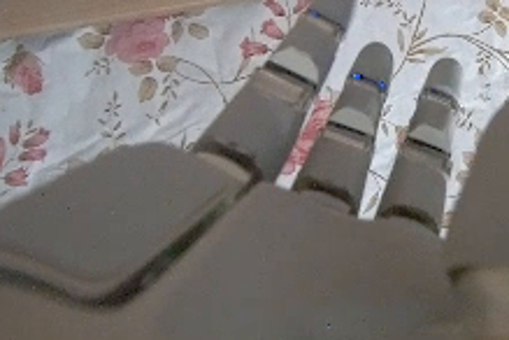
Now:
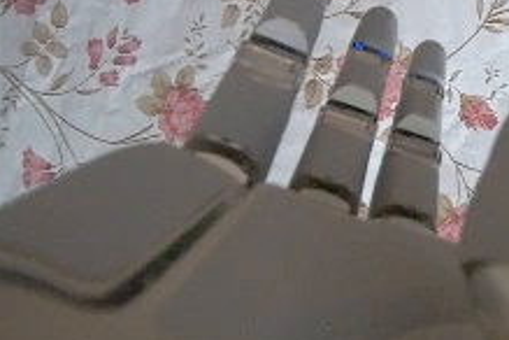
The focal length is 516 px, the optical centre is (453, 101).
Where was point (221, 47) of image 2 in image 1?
[142, 123]
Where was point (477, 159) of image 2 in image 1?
hidden
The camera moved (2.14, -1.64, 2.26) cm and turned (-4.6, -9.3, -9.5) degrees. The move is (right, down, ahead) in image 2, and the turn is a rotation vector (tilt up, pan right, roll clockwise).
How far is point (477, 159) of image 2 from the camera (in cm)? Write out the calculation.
Same point in image 1: hidden, so can't triangulate
Estimated depth: about 55.4 cm
